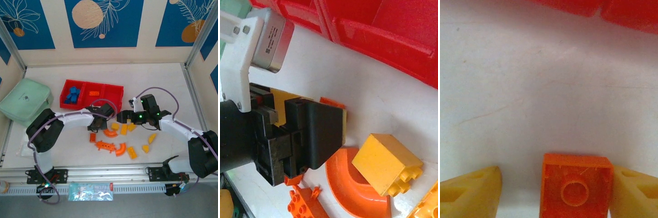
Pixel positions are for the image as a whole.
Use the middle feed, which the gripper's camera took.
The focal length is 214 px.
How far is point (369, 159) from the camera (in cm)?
16.9
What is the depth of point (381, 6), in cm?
20.4
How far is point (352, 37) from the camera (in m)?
0.18
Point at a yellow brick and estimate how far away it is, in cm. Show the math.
Position in the image: (386, 162)
Endpoints: (362, 145), (410, 185)
Size in the image = √((410 - 362)² + (185 - 145)²) = 62 px
True size ≈ 4.9 cm
Depth = focal length · true size / size in the image = 214 · 4.9 / 62 = 16.9 cm
